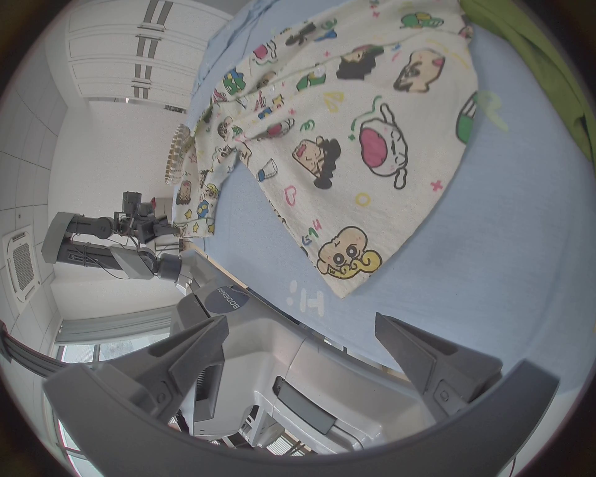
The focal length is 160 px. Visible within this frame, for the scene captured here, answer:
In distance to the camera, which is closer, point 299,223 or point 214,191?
point 299,223

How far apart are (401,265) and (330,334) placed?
97 mm

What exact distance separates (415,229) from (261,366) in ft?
0.726

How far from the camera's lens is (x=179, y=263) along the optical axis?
0.422m

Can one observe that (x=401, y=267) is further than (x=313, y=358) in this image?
No

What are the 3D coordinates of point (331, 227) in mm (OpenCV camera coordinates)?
(28, -9, 131)

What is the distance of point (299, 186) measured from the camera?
0.508 feet

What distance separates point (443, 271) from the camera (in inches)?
3.22

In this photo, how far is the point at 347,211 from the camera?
12.2 centimetres

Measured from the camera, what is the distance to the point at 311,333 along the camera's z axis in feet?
0.553

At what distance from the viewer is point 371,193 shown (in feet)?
0.353

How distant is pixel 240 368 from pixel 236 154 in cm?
31.5

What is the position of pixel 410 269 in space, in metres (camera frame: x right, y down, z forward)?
(0.078, 0.021, 0.096)

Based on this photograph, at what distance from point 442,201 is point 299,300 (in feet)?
0.514

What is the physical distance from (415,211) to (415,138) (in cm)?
4.8

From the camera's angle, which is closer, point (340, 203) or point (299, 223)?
point (340, 203)

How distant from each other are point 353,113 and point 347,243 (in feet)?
0.358

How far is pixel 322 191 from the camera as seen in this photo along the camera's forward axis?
137 mm

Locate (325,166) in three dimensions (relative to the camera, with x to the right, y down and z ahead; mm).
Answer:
(24, -62, 131)

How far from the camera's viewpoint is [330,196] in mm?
132

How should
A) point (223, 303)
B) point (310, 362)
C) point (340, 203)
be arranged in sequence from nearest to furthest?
point (340, 203) → point (310, 362) → point (223, 303)

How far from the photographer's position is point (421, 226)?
90 mm

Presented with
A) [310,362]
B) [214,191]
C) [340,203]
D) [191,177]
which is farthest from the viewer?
[191,177]
